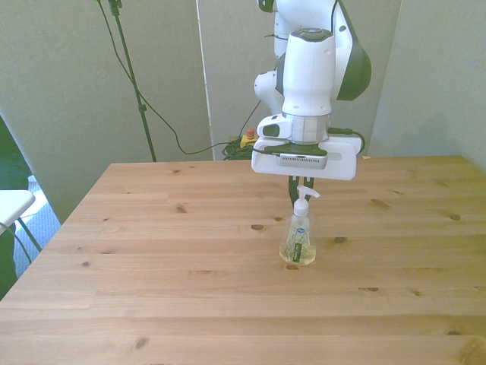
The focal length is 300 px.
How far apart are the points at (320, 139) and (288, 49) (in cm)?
15.7
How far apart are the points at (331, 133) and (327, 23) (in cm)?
26.9
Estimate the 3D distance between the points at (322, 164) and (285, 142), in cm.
8.1
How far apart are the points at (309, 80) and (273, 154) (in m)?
0.15
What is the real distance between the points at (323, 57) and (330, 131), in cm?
13.2
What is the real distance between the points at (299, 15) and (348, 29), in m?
0.12
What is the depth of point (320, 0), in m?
0.63
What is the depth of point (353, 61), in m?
0.54
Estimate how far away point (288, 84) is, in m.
0.50
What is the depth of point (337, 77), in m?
0.55
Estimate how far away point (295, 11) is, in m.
0.66
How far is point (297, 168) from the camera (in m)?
0.57
